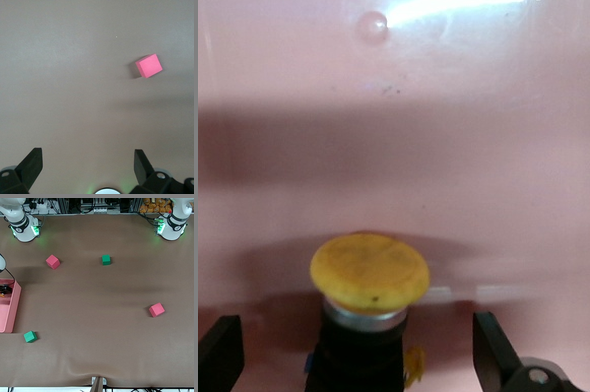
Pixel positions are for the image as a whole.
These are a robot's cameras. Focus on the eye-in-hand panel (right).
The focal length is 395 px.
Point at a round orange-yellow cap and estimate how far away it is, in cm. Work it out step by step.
Location: (369, 275)
Opposite edges: (310, 263), (429, 283)
Size in pixels = √((429 - 310)² + (283 - 263)²) = 121 px
Real size ≈ 4.0 cm
Distance = focal length · real size / size in pixels = 395 · 4.0 / 121 = 13.1 cm
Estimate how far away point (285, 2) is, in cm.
12.5
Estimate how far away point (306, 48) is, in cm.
12.9
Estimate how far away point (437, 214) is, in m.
0.143
